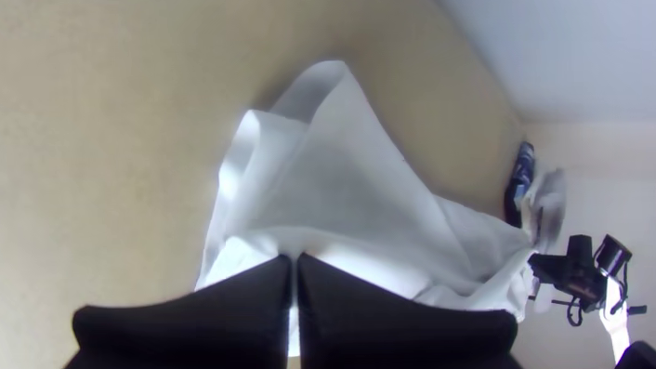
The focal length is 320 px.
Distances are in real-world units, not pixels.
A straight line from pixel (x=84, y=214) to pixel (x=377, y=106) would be 9.0 in long.
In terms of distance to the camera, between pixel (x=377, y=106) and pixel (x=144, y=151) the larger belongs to pixel (x=377, y=106).
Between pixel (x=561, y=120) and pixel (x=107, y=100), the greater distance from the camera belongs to pixel (x=561, y=120).
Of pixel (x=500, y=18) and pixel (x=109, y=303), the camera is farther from pixel (x=500, y=18).
